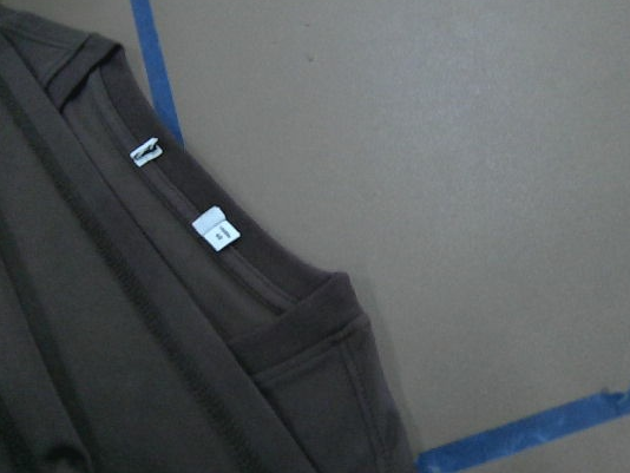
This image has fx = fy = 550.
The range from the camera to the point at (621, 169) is 217 millimeters.
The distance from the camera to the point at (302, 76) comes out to 261 millimeters.
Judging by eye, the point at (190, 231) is 239 millimeters from the camera.
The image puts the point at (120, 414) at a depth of 216 millimeters.
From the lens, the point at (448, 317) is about 207 millimeters away.
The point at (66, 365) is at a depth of 227 millimeters.
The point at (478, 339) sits 202 millimeters from the camera.
